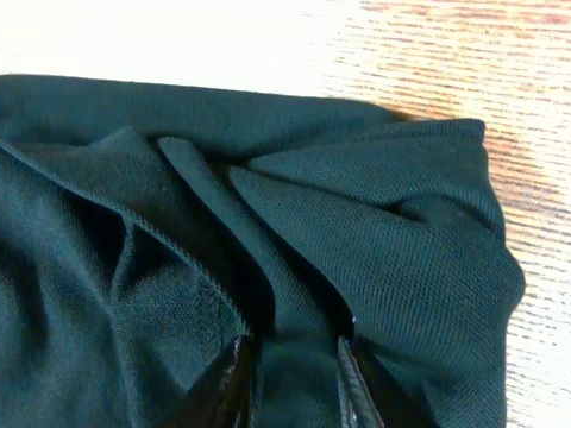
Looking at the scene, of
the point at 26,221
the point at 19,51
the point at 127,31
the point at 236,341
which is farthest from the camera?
the point at 19,51

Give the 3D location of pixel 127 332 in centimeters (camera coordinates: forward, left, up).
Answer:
(11.3, 4.5, -3.4)

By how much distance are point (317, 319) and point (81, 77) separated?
136 mm

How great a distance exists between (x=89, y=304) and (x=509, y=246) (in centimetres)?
13.4

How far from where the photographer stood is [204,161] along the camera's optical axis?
11.4cm

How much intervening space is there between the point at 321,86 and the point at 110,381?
0.387ft

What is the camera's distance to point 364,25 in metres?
0.115

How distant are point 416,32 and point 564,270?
82 mm

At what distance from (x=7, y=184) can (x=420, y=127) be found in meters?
0.130

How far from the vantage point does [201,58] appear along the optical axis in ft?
0.458

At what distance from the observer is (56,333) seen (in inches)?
5.19

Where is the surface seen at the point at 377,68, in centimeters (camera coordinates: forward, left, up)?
(11.6, -2.8, 4.5)

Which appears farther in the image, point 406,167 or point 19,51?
point 19,51

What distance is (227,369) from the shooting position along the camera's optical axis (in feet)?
0.242

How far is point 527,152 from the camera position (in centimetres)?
10.5

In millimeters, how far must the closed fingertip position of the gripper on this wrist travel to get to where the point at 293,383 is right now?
15

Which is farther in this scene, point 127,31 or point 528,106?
point 127,31

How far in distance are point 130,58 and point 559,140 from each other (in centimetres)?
15.0

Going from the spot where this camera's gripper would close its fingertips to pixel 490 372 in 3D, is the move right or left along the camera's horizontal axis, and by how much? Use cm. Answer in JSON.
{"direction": "right", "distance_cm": 4.2}

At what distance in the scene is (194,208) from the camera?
113mm

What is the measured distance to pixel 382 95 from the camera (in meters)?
0.118

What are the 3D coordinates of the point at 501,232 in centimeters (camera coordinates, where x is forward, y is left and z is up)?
(8.9, -5.1, -0.4)

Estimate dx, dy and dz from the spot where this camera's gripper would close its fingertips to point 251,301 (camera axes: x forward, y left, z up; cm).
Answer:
(1.1, 1.3, 1.1)

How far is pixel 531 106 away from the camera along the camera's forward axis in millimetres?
103

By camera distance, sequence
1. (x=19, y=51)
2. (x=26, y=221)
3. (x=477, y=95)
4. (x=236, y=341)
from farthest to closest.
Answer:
(x=19, y=51) > (x=26, y=221) > (x=477, y=95) > (x=236, y=341)

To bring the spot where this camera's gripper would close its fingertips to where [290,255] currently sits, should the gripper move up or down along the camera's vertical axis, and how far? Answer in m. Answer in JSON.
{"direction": "up", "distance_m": 0.024}

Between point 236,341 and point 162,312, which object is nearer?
point 236,341
